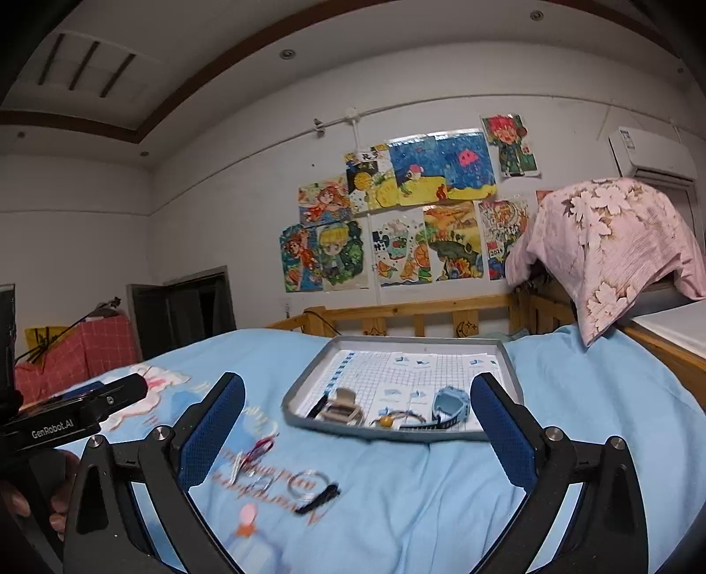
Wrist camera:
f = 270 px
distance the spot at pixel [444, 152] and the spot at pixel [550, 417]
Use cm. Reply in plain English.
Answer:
From the spot at pixel [444, 152] to the spot at pixel [550, 417] it is 124.2 centimeters.
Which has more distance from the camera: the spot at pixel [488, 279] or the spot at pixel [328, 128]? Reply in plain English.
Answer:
Comparing how far the spot at pixel [328, 128] and the spot at pixel [488, 279] are from the camera, the farther is the spot at pixel [328, 128].
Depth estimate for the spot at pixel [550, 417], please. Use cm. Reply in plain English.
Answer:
The spot at pixel [550, 417] has a depth from the camera of 24.9 centimeters.
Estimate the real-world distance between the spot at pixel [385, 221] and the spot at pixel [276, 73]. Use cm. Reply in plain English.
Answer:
The segment joining the spot at pixel [385, 221] and the spot at pixel [276, 73] has a length of 126.9 centimeters.
